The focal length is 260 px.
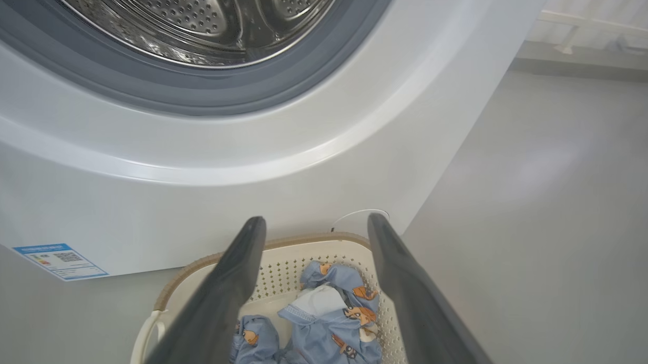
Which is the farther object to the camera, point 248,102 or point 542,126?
point 542,126

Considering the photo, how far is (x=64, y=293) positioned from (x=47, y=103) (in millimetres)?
363

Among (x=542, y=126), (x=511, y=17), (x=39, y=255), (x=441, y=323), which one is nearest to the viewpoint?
(x=441, y=323)

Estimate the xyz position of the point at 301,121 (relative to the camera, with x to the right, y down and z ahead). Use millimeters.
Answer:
(-22, -62, 263)

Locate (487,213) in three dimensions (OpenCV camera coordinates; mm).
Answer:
(364, 70, 580)

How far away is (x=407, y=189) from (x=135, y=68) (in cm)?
33.8

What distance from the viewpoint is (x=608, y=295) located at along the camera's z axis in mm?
472

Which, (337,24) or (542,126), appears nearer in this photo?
(337,24)

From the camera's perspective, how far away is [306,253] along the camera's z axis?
37.1cm

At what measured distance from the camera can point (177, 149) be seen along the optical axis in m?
0.257

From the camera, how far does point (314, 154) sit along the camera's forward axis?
295mm

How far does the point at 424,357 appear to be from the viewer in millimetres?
62

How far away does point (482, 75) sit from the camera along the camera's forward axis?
0.242m

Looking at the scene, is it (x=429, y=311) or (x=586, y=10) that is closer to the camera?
(x=429, y=311)

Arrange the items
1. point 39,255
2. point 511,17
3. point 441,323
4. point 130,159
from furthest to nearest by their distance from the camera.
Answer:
point 39,255 > point 130,159 > point 511,17 > point 441,323

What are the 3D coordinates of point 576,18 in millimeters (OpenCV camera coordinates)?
(1075, -695, 1027)

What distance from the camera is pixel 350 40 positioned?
0.207 m

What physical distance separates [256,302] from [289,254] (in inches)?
4.14

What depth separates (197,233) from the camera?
1.161ft

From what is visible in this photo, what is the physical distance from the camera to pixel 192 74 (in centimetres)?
23.5

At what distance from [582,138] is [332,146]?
0.992m

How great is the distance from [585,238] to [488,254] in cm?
25.6

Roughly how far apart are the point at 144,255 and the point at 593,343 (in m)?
0.729
